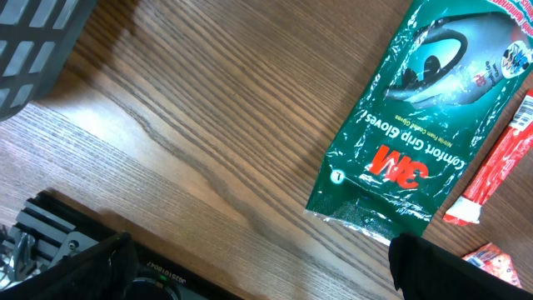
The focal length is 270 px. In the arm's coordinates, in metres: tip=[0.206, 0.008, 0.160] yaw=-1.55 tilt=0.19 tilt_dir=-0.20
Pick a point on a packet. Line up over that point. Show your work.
Packet: at (510, 150)
Where the gripper would land: (258, 137)
Gap right in the picture: about 0.255 m
Gap up in the picture: about -0.011 m
Picture right, in the arm's axes = (cos(yaw), sin(yaw)) = (cos(-1.55), sin(-1.55)) = (0.021, -1.000)
Picture up, in the arm's axes = (-sin(yaw), cos(yaw)) = (1.000, 0.021)
Move = gap right * picture right + gap up * picture up = 0.255 * (0.021, -1.000) + (-0.011) * (1.000, 0.021) = (-0.006, -0.255) m
New position = tip + move = (0.206, 0.008) + (-0.006, -0.255) = (0.200, -0.247) m
Distance to move = sqrt((-0.006)^2 + (-0.255)^2) = 0.255 m
Lined up before the move (within 0.02 m)? 0.255 >= 0.02, so no
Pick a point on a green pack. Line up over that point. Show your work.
Green pack: at (454, 67)
Where the gripper would land: (258, 137)
Gap right in the picture: about 0.172 m
Gap up in the picture: about 0.066 m
Picture right, in the arm's axes = (cos(yaw), sin(yaw)) = (cos(-1.55), sin(-1.55)) = (0.021, -1.000)
Picture up, in the arm's axes = (-sin(yaw), cos(yaw)) = (1.000, 0.021)
Move = gap right * picture right + gap up * picture up = 0.172 * (0.021, -1.000) + 0.066 * (1.000, 0.021) = (0.070, -0.171) m
New position = tip + move = (0.206, 0.008) + (0.070, -0.171) = (0.276, -0.163) m
Distance to move = sqrt(0.070^2 + (-0.171)^2) = 0.185 m
Lined up before the move (within 0.02 m)? 0.185 >= 0.02, so no
